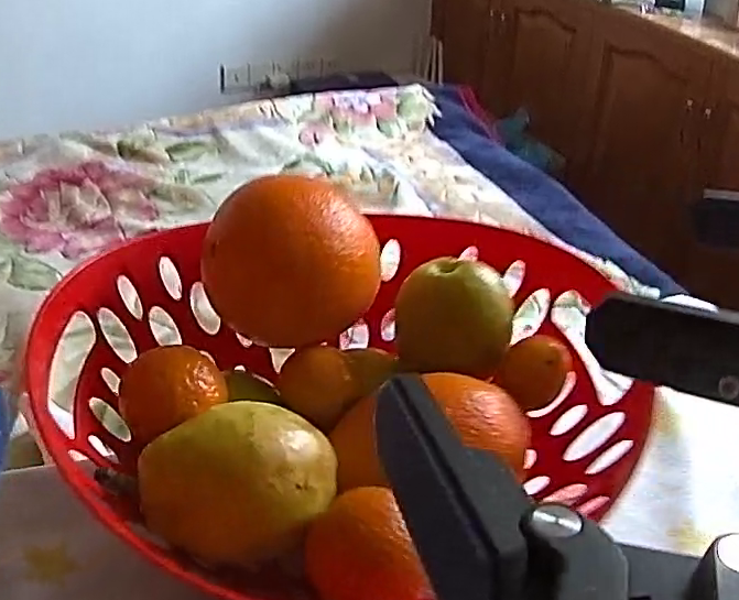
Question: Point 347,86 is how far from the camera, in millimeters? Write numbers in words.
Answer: Two thousand one hundred eight millimetres.

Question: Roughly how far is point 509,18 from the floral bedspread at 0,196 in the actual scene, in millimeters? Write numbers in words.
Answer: One thousand five hundred sixteen millimetres.

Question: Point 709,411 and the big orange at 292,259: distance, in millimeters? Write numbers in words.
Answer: Two hundred seventy-nine millimetres.

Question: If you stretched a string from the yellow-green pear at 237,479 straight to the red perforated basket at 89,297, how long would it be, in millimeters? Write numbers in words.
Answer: One hundred eleven millimetres.

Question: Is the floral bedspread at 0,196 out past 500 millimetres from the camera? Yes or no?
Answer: Yes.

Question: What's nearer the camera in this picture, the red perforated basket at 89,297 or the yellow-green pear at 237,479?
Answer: The yellow-green pear.

